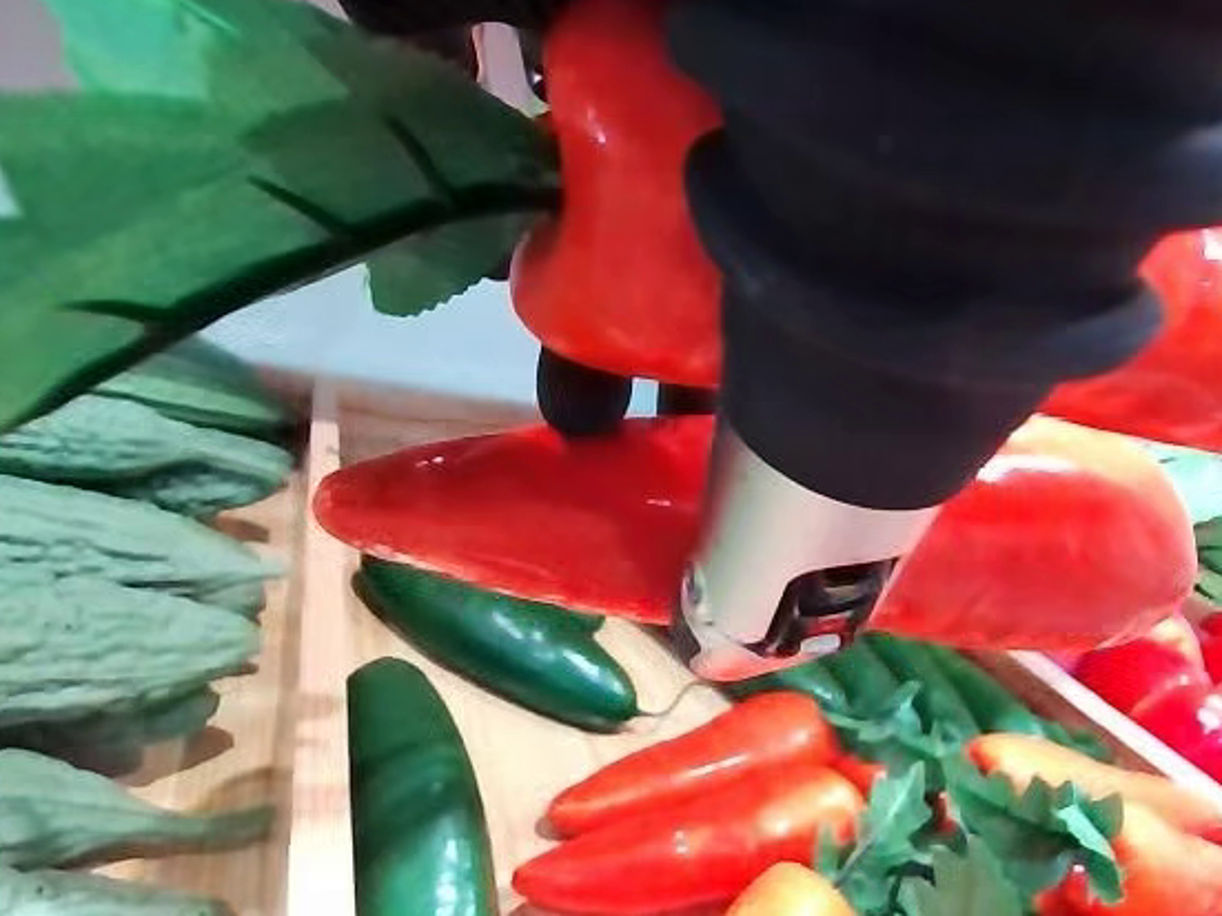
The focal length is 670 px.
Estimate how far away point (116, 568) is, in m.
0.223
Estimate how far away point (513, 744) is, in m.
0.303
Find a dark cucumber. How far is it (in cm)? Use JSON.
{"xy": [531, 650], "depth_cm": 32.0}
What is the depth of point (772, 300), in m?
0.063
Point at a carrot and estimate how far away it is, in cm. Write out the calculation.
Position in the image: (777, 728)
Edges: (557, 796), (824, 720)
Size in pixels = √((824 − 557)² + (796 − 720)²) = 278 px
Physical size ≈ 11.3 cm
Distance = focal length × physical size ÷ size in pixels = 670 × 11.3 ÷ 278 = 27.2 cm
